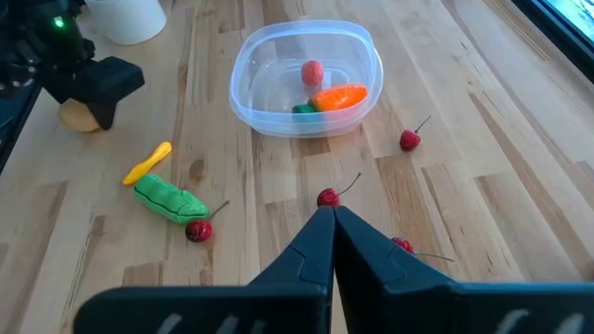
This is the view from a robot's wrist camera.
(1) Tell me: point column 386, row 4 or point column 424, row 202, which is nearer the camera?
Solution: I'd say point column 424, row 202.
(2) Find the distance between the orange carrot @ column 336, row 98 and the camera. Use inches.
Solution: Roughly 14.0 in from the viewpoint.
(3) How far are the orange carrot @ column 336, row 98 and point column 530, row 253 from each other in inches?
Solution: About 9.3 in, straight-line.
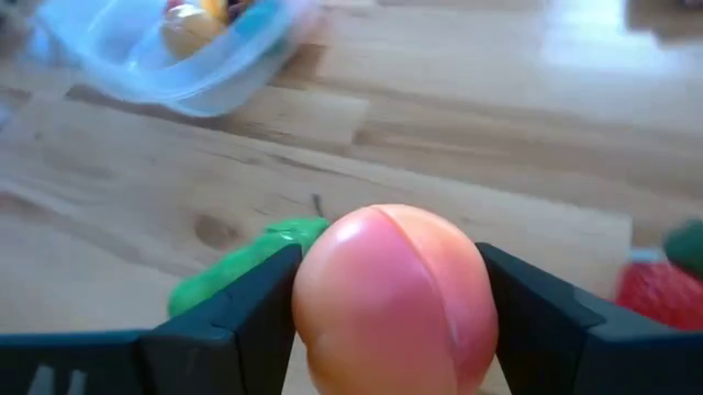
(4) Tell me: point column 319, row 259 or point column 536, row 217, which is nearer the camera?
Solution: I'd say point column 319, row 259.
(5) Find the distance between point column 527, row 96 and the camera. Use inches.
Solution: Roughly 7.8 in from the viewpoint.
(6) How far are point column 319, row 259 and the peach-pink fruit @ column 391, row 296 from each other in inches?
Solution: About 0.8 in, straight-line.
